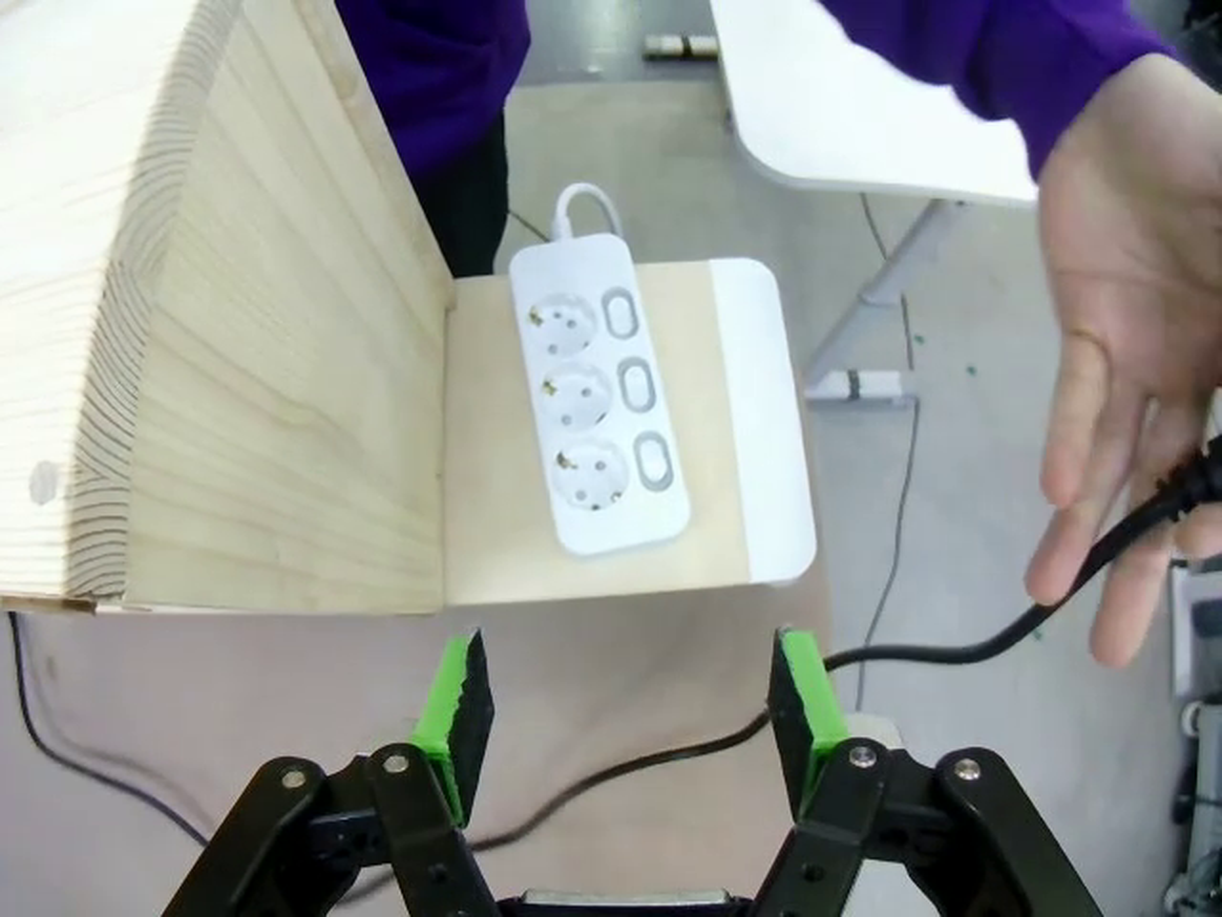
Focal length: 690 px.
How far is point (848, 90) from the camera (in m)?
0.525
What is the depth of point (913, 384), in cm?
141.6
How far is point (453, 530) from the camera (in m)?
0.380
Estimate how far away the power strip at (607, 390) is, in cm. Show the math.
Physical size: about 6.8 cm
Edges: (534, 407), (661, 379)
Size in the image = sqrt((661 - 534)^2 + (407 - 379)^2) = 130 px
Depth = focal length * physical size / size in the image = 690 * 6.8 / 130 = 36.1 cm
